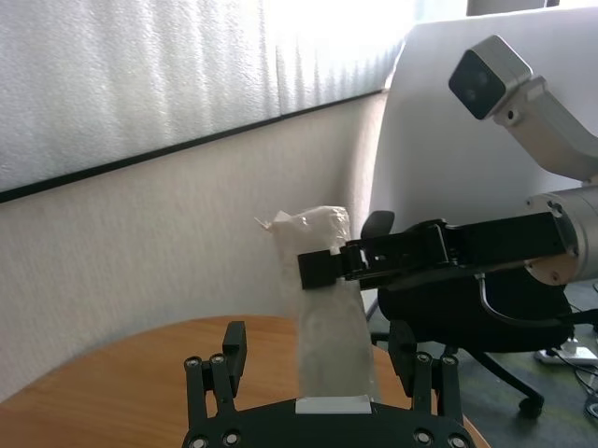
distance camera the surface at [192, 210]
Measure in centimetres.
65.9 centimeters
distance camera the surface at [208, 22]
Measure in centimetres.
58.5 centimeters
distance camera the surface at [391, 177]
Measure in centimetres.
131.7 centimeters
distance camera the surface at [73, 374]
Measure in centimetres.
47.7 centimeters
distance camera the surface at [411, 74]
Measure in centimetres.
126.5 centimeters
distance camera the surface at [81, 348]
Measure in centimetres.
52.0 centimeters
